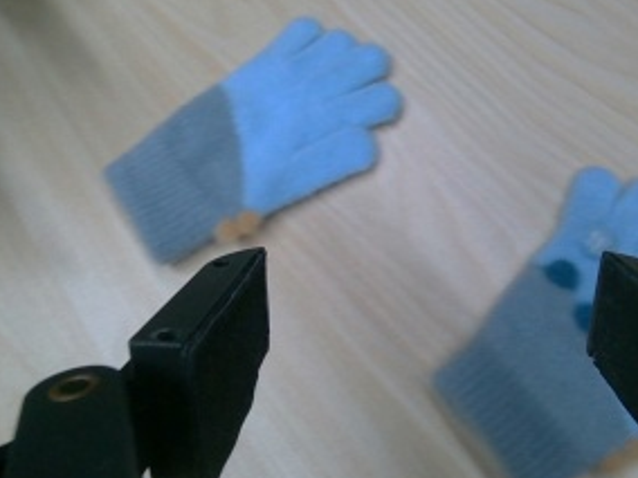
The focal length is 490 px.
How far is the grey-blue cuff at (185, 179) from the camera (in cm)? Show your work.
Real size ≈ 5.4 cm
Opposite edges: (131, 216), (238, 145)
Size in the image = √((238 - 131)² + (216 - 145)²) = 128 px
Depth = focal length × real size / size in the image = 490 × 5.4 / 128 = 20.7 cm
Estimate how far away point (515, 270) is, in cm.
20.0
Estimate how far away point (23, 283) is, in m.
0.216
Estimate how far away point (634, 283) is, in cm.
8.6
